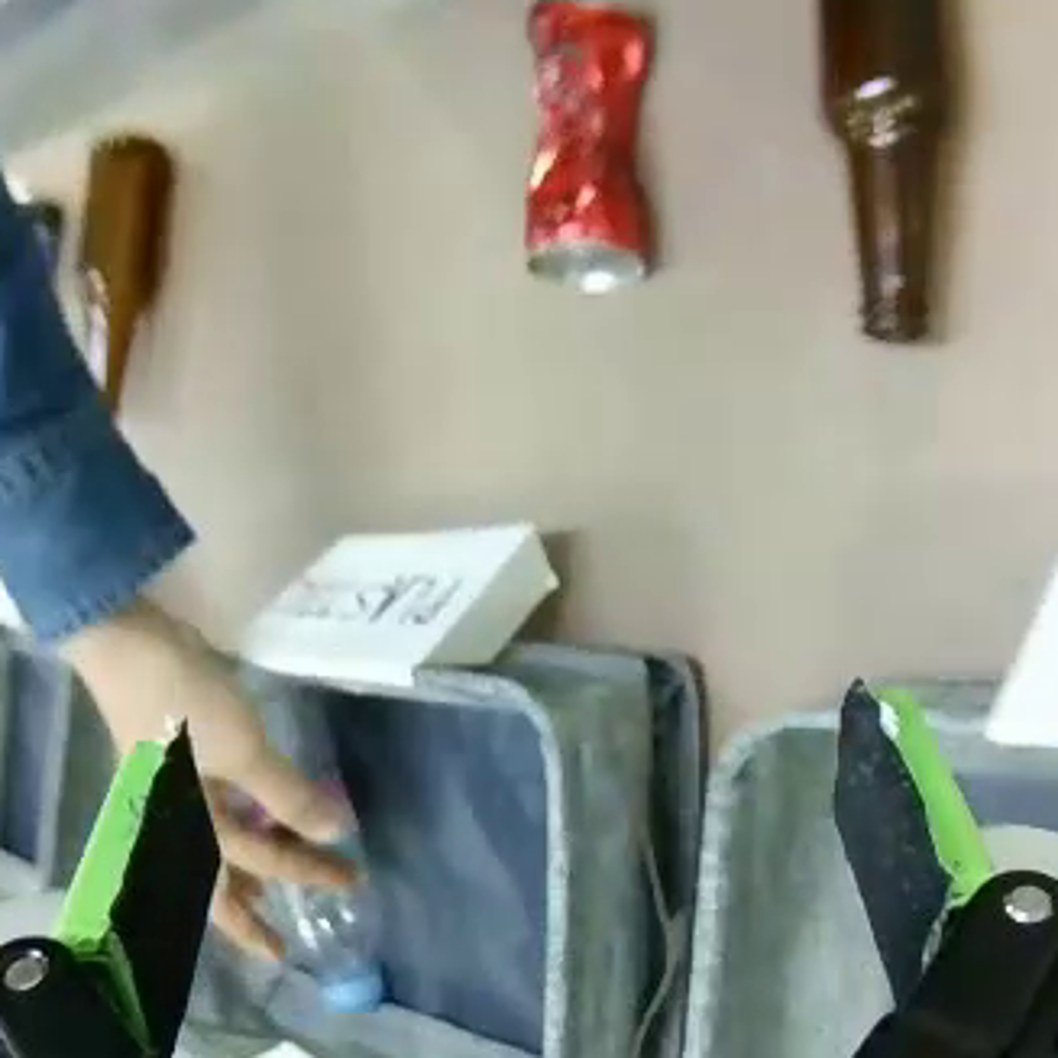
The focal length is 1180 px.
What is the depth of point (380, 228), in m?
0.629
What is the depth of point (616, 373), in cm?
51.9
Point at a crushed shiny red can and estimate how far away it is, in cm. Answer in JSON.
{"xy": [590, 224], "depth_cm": 48.3}
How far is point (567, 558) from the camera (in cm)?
52.7
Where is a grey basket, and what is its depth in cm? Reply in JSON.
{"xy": [784, 994], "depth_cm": 38.9}
